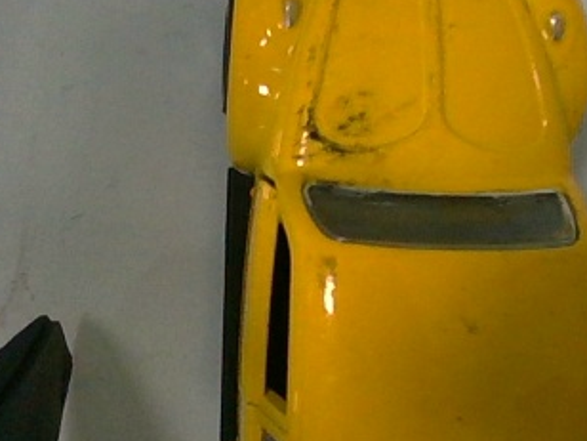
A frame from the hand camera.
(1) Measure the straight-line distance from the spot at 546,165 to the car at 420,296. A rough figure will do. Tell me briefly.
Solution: Measured in 3D, the distance from the spot at 546,165 to the car at 420,296 is 24 millimeters.
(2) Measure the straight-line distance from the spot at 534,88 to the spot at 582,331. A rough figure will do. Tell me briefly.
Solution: Measured in 3D, the distance from the spot at 534,88 to the spot at 582,331 is 29 millimeters.
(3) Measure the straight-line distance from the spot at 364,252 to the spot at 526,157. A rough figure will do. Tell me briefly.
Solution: Measured in 3D, the distance from the spot at 364,252 to the spot at 526,157 is 24 millimeters.
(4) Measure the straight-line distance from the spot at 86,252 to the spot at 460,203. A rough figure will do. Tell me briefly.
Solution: Measured in 3D, the distance from the spot at 86,252 to the spot at 460,203 is 55 millimeters.
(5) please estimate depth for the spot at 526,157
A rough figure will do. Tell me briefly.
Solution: The distance from the camera to the spot at 526,157 is 89 millimeters.
